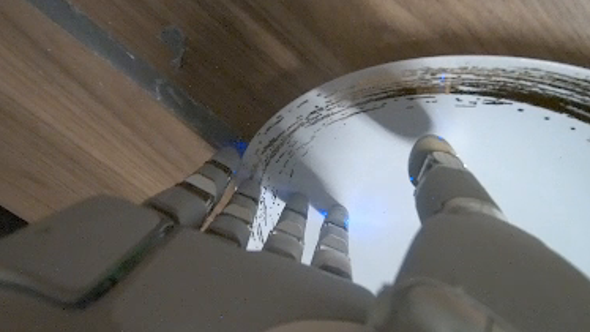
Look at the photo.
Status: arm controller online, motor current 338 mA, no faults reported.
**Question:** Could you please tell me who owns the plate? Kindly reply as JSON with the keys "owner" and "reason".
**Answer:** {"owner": null, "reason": "The photo does not show who owns the plate."}

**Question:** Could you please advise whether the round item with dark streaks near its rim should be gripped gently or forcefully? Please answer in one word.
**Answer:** Gently

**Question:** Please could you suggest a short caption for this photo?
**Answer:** Robot hand reaching over a white plate

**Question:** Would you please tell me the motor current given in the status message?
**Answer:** The motor current is 338 mA.

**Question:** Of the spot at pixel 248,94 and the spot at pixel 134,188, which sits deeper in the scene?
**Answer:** the spot at pixel 134,188

